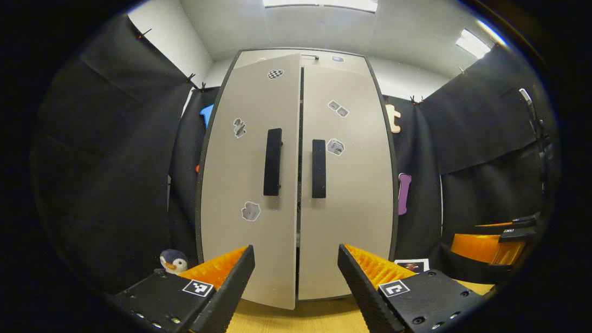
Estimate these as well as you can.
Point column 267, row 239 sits 13.5 inches from the camera.
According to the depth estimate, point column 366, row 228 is 14.5 inches from the camera.
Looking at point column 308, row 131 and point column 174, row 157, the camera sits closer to point column 308, row 131.
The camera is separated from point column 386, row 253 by 13.9 inches.
